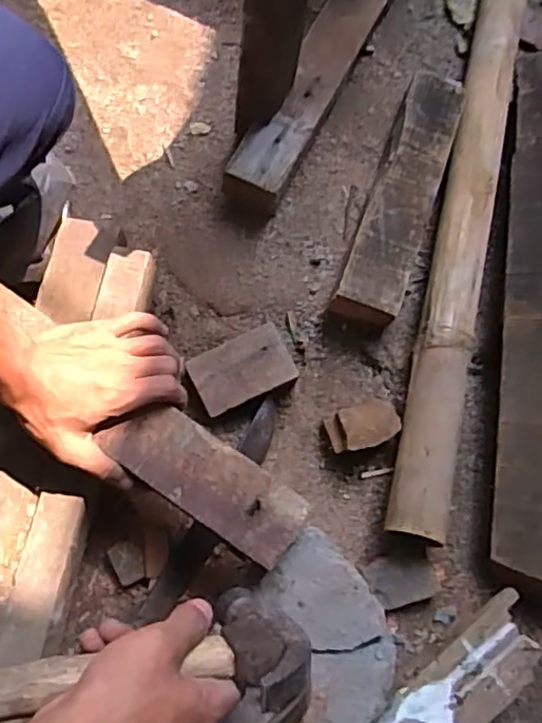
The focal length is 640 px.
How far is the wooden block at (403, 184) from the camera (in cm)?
66.4
